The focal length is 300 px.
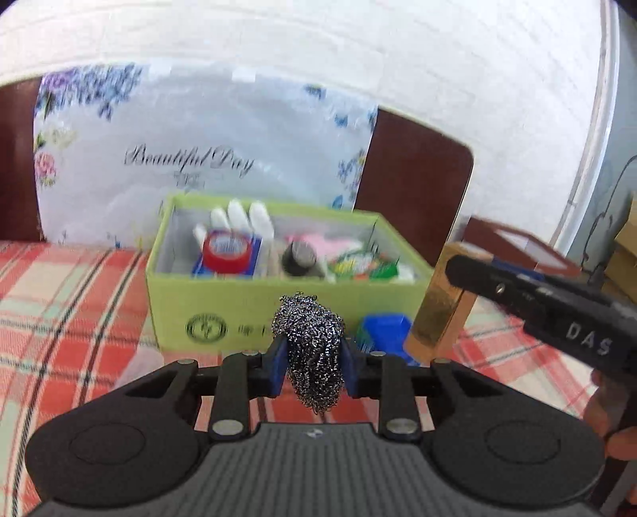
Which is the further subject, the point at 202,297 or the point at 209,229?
the point at 209,229

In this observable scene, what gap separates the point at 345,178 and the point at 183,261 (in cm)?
24.9

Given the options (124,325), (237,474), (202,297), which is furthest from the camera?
(124,325)

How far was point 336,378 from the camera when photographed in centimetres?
13.0

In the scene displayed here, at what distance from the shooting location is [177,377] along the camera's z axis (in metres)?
0.081

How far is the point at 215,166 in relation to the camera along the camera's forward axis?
35.0cm

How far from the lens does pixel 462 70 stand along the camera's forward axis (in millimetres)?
371

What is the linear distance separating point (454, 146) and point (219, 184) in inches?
14.73

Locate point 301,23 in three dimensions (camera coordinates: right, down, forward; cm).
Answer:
(-1.7, -32.6, 29.2)

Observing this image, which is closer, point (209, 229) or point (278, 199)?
point (209, 229)

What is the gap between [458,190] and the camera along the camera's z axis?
0.468 m

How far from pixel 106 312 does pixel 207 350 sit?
0.121 metres

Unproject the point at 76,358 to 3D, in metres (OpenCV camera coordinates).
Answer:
(-0.214, 0.081, 0.193)

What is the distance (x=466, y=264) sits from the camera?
14.1 centimetres

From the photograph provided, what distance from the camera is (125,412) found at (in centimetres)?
5.7

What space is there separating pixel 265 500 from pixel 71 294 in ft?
1.114

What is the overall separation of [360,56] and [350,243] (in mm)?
271

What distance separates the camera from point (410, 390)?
0.248ft

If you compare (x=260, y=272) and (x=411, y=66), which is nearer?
(x=260, y=272)

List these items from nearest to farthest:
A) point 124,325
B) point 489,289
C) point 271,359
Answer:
point 271,359 → point 489,289 → point 124,325

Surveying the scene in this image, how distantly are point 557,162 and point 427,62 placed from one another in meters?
0.483

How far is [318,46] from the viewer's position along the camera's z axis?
0.316 m

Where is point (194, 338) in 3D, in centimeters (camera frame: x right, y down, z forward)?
(-10.5, 6.0, 23.9)
